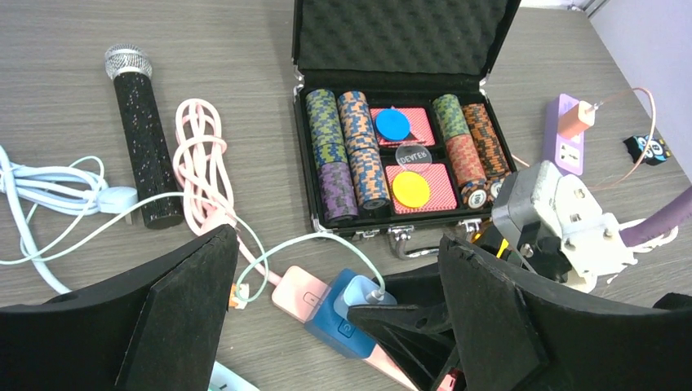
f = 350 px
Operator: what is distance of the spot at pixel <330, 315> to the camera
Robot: 30.5 centimetres
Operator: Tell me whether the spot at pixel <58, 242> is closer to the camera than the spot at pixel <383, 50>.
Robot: yes
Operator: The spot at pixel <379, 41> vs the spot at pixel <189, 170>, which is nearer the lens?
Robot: the spot at pixel <189, 170>
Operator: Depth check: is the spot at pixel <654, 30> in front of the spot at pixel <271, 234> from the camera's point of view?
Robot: no
